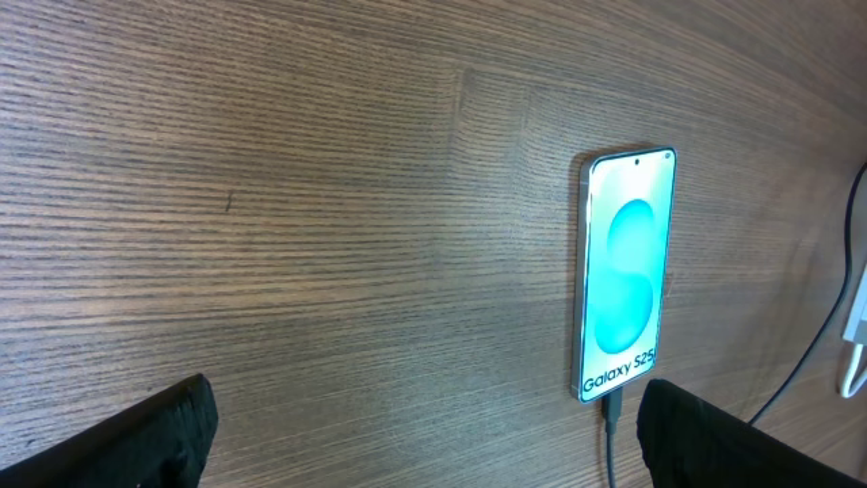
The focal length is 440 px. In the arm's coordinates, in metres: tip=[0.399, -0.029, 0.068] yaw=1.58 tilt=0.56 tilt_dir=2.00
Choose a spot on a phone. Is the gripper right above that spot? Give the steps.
Phone: at (627, 180)
Where the gripper would land: (320, 287)
Offset right in the picture ≈ 0.163 m
Offset up in the picture ≈ 0.035 m
Picture right, in the arm's axes = (cos(yaw), sin(yaw)) = (cos(1.58), sin(1.58)) = (-0.009, 1.000)
Picture up, in the arm's axes = (-sin(yaw), cos(yaw)) = (-1.000, -0.009)
Move = offset right × picture right + offset up × picture up = 0.163 × (-0.009, 1.000) + 0.035 × (-1.000, -0.009) = (-0.036, 0.163) m
New position = tip + move = (0.399, -0.029) + (-0.036, 0.163) = (0.363, 0.134) m
Distance to move = √((-0.036)² + 0.163²) = 0.167 m
Lined up (within 0.02 m)? 0.167 ≥ 0.02, so no
